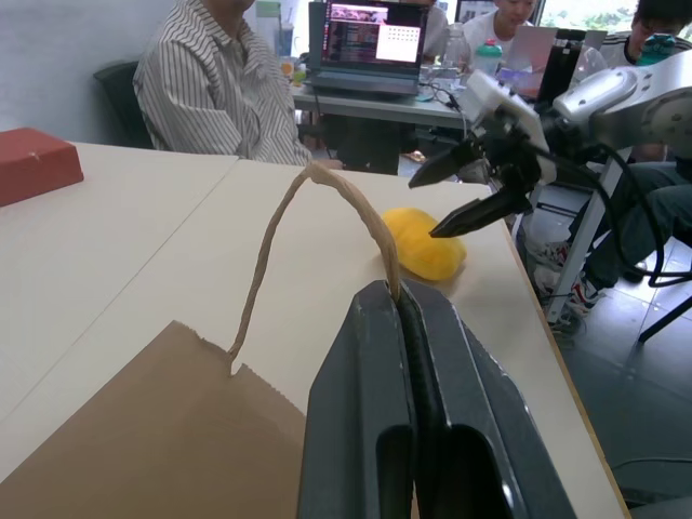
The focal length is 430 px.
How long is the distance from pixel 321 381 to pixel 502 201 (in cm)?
35.0

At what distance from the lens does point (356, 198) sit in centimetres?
9.8

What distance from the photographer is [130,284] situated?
0.444m

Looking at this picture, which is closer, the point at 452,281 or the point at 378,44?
the point at 452,281

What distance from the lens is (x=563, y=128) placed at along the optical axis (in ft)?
1.167

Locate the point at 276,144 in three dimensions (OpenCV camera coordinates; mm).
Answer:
(-178, -294, 1086)

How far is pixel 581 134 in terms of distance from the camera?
0.357 metres

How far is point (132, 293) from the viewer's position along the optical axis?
432 millimetres

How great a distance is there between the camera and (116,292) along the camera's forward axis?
1.422ft

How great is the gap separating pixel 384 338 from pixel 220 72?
1.026m

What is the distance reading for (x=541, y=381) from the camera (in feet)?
1.208

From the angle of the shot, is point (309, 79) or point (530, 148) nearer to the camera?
point (530, 148)

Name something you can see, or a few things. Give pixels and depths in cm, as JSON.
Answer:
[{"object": "yellow toy", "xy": [423, 243], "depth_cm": 42.3}]

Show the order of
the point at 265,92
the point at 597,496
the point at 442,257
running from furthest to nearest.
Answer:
the point at 265,92 → the point at 442,257 → the point at 597,496

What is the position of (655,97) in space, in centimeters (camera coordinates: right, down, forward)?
(24.1, -12.6, 32.8)

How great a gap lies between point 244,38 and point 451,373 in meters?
1.080

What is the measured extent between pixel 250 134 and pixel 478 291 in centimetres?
77.7

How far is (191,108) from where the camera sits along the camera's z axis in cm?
95.3
